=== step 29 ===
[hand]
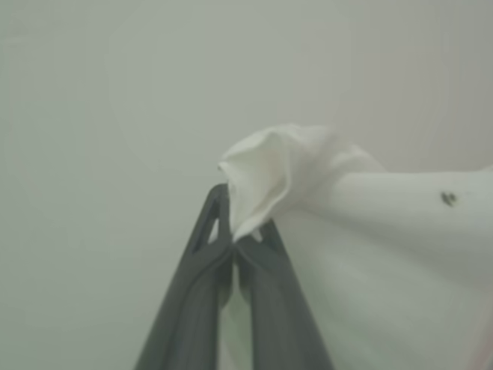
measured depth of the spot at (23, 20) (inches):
12.7
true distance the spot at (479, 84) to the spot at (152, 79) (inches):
13.0
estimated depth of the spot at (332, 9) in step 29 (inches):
13.9
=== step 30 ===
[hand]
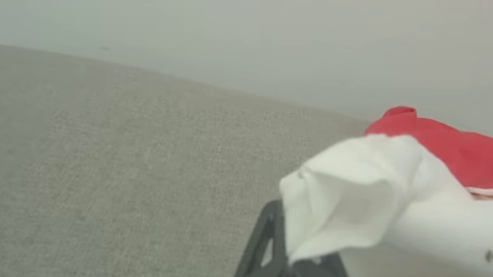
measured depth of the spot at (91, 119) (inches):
12.6
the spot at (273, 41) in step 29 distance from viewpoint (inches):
13.8
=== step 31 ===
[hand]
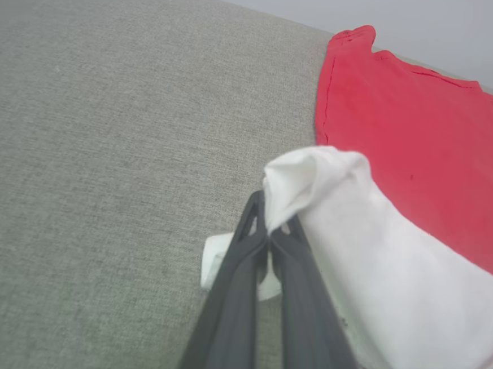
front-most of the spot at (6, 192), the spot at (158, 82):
spot at (6, 192)
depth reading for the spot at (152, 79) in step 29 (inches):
13.9
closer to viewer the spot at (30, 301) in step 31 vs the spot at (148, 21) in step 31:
spot at (30, 301) in step 31
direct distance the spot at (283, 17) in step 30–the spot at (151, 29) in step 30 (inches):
6.7
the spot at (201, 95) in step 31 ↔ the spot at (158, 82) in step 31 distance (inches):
1.4
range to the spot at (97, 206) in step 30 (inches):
9.6
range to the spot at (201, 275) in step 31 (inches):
5.9
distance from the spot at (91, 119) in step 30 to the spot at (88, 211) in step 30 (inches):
3.9
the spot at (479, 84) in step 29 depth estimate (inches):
14.2
